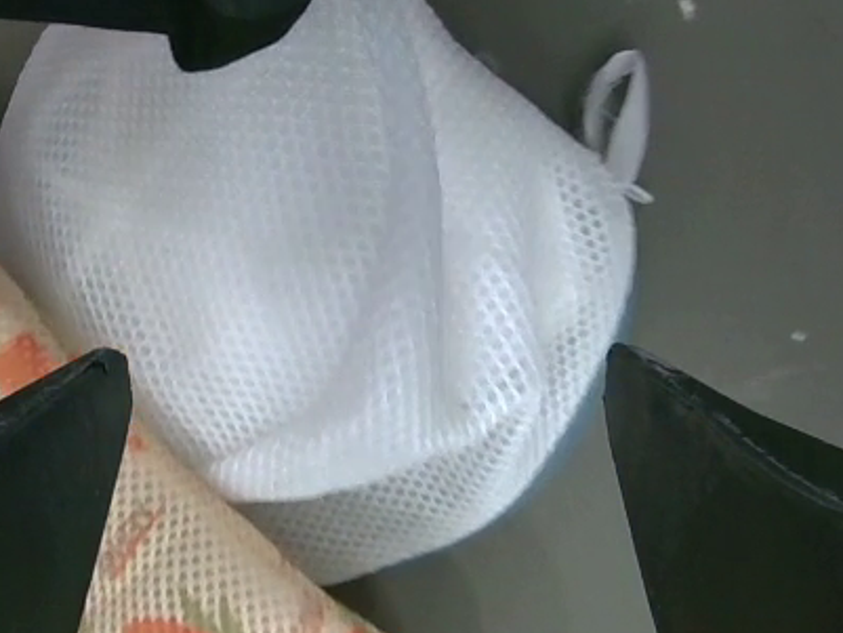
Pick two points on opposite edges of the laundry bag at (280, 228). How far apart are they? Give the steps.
True size ≈ 18.9 cm
Edges: (19, 83), (585, 398)
Size in pixels = √((585 − 19)² + (398 − 83)²) = 648 px
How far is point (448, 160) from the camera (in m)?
0.199
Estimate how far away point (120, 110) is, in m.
0.207
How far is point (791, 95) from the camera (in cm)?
24.2
